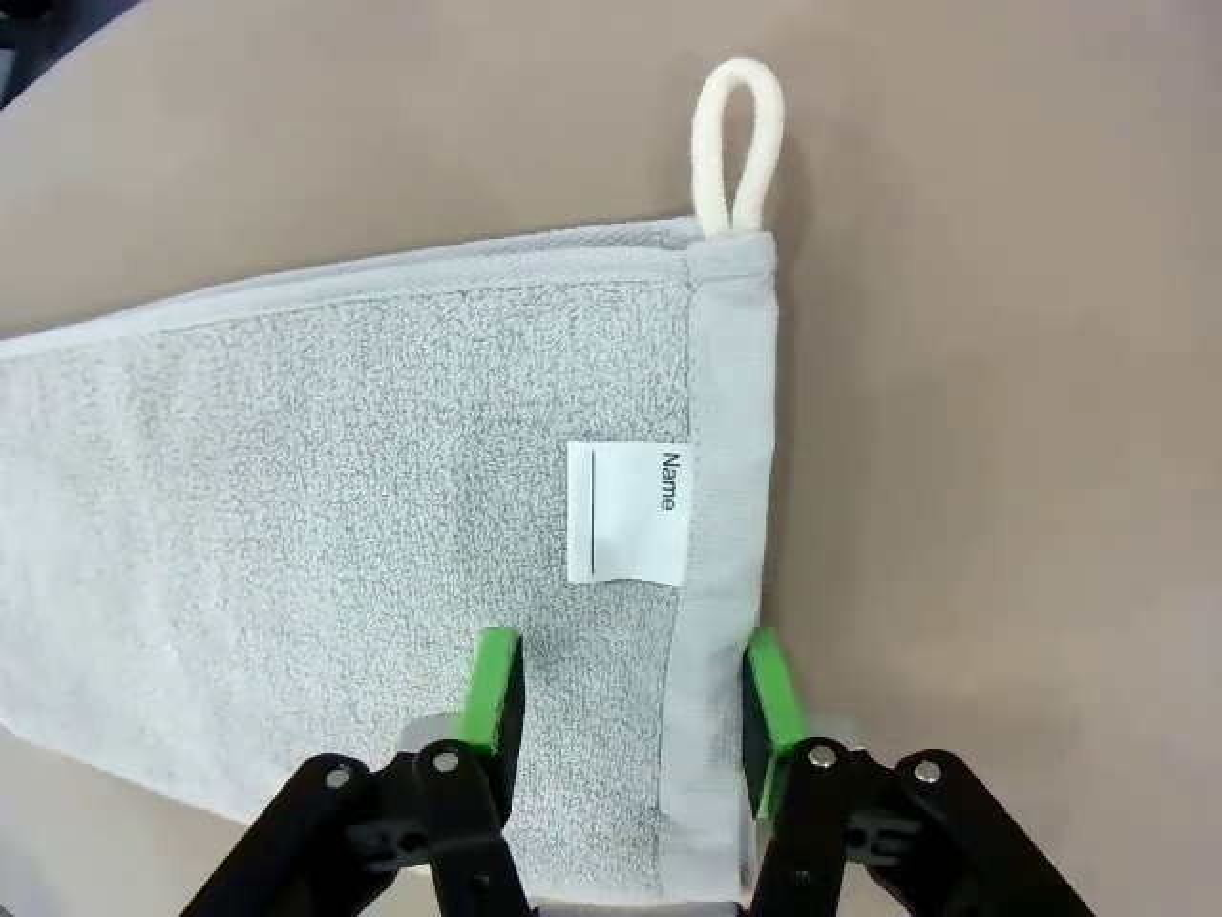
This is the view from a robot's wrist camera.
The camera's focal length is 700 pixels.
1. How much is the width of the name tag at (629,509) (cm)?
2.6
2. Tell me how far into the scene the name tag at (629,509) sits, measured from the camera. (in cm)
14.7
